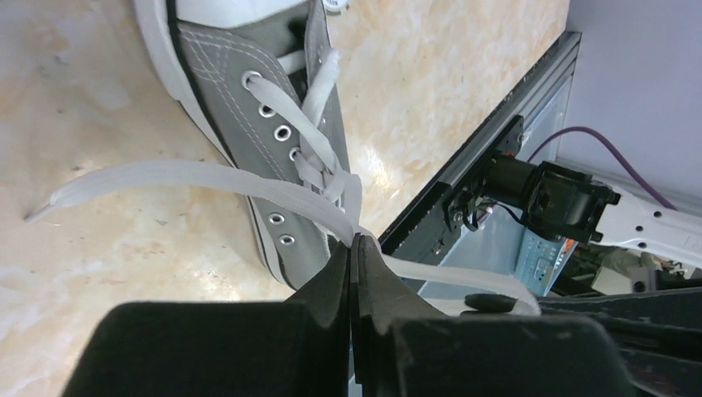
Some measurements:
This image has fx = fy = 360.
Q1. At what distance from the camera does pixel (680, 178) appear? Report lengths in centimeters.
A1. Its depth is about 64.1 cm.

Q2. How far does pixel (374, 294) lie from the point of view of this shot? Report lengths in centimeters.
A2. Pixel (374, 294) sits about 8.7 cm away.

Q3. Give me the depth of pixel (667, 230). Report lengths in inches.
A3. Close to 14.4 in.

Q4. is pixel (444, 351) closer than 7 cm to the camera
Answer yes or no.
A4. Yes.

